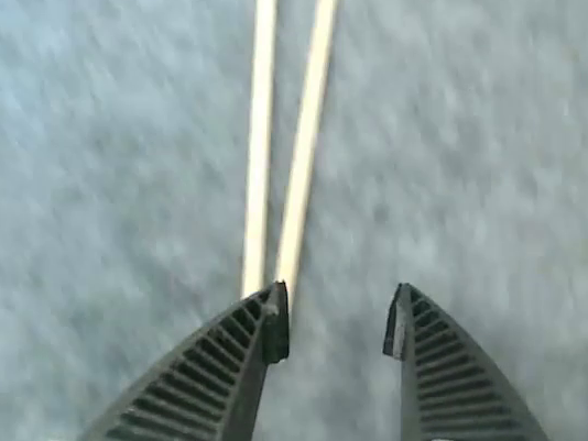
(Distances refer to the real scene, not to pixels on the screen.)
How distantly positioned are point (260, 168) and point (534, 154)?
0.094 metres

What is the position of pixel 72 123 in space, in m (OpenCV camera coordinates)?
(-0.077, -0.034, 0.179)

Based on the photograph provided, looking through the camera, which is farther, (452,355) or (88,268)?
(88,268)

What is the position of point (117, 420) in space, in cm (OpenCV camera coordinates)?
(-2.9, 3.3, 8.5)

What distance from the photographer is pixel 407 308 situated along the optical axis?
120 mm

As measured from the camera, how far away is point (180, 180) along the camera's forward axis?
0.563 feet

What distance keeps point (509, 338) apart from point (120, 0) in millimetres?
181

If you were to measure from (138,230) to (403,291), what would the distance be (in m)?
0.091

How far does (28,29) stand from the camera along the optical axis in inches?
7.40

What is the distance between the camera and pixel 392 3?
0.186 metres

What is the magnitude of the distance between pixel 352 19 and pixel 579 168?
0.318ft

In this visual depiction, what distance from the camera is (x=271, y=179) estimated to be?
0.171 meters

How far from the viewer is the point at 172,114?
179mm

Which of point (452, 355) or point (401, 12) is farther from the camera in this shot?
point (401, 12)

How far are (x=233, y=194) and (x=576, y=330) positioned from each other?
0.385ft

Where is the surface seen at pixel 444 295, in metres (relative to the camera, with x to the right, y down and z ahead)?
(0.048, 0.024, 0.155)

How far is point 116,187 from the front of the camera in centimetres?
17.2

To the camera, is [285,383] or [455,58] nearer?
[285,383]

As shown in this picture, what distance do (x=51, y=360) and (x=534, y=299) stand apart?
0.151 meters

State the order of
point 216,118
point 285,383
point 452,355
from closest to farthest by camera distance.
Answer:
1. point 452,355
2. point 285,383
3. point 216,118

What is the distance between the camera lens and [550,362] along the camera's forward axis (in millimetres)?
147

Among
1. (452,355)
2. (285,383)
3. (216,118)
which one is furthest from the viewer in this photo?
(216,118)

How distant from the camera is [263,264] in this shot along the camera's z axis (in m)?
0.162
